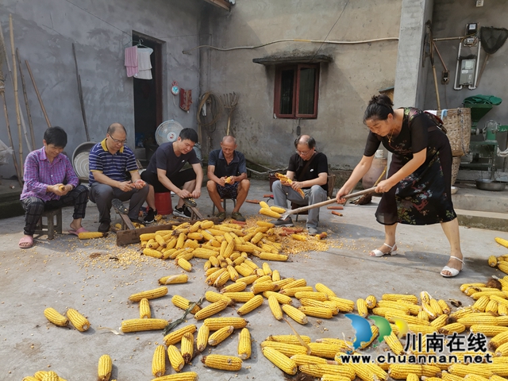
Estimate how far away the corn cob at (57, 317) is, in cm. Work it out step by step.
Edges: (44, 310), (67, 325)
Real size ≈ 14.2 cm
Apparent size = √((67 - 44)² + (325 - 310)²) = 27 px
Focal length ≈ 380 px
Depth = focal length · real size / apparent size = 380 · 14.2 / 27 = 199.9 cm
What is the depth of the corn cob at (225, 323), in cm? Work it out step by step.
Edges: (204, 324), (247, 321)
Real size ≈ 21.2 cm
Apparent size = √((247 - 204)² + (324 - 321)²) = 43 px
Depth = focal length · real size / apparent size = 380 · 21.2 / 43 = 187.3 cm
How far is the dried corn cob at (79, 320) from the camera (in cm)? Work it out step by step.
Edges: (66, 311), (88, 329)
Real size ≈ 14.5 cm
Apparent size = √((88 - 66)² + (329 - 311)²) = 28 px
Depth = focal length · real size / apparent size = 380 · 14.5 / 28 = 196.8 cm
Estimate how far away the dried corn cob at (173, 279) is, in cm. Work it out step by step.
Edges: (158, 281), (188, 278)
Real size ≈ 18.7 cm
Apparent size = √((188 - 158)² + (281 - 278)²) = 30 px
Depth = focal length · real size / apparent size = 380 · 18.7 / 30 = 236.9 cm
